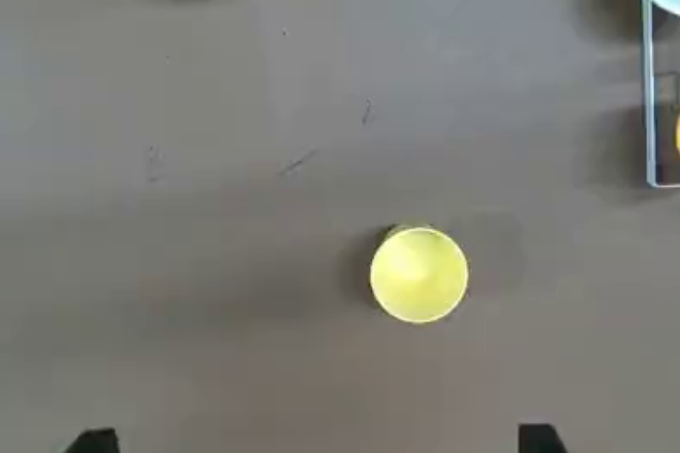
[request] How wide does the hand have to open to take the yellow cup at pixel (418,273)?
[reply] about 77 millimeters
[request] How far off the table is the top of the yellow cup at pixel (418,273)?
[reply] about 82 millimeters
